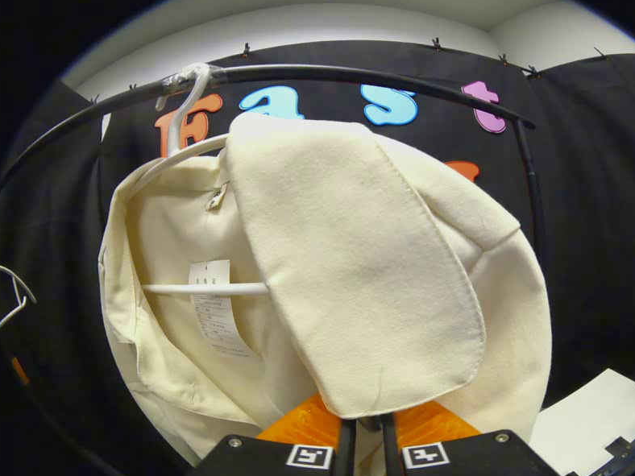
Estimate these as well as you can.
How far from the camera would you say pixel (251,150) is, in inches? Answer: About 4.4 in from the camera.
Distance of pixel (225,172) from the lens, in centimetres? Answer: Close to 17.7 cm.
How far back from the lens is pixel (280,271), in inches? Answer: About 3.8 in.
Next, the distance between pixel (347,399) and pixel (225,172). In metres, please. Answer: I get 0.177 m.
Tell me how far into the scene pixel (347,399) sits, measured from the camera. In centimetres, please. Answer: 8.3 cm or so.
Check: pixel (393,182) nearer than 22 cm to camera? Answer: yes
